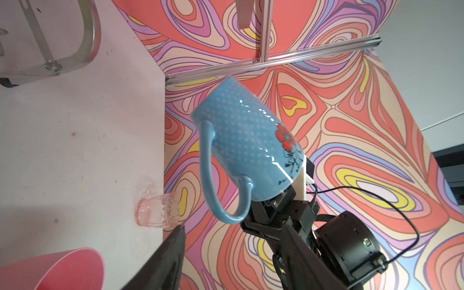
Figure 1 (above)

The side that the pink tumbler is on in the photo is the left.
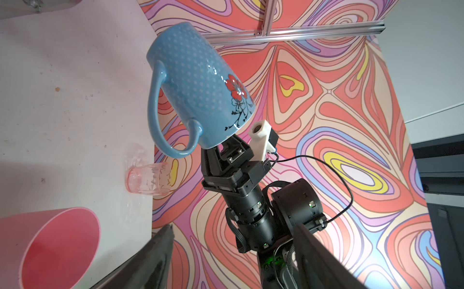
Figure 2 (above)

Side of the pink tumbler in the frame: left.
